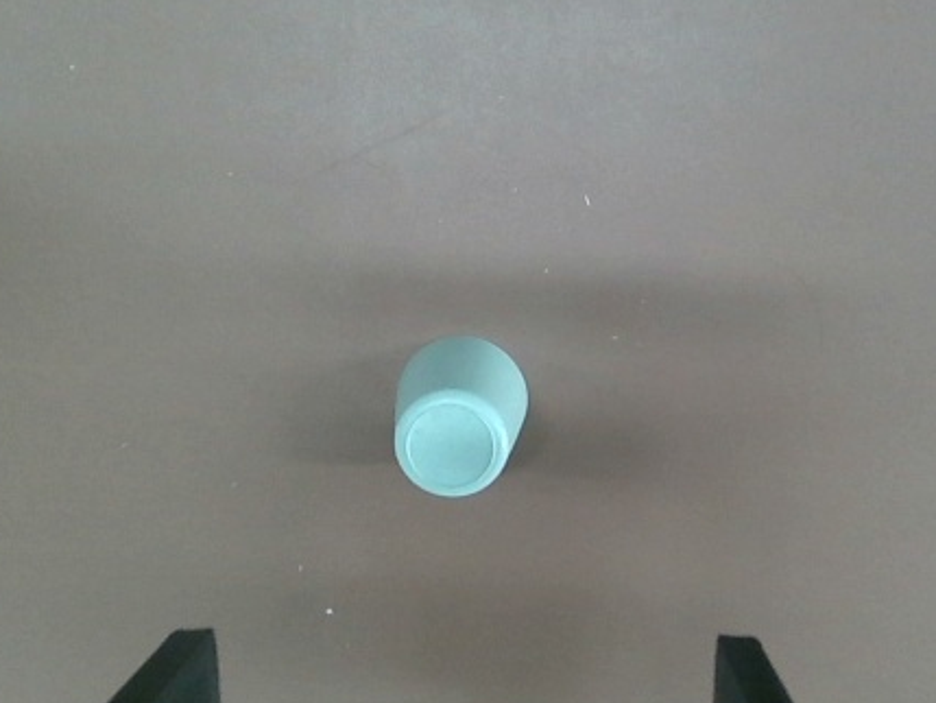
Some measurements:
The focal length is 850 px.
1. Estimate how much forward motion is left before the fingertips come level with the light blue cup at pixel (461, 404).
Approximately 251 mm.
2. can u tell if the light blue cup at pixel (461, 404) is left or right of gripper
Left.
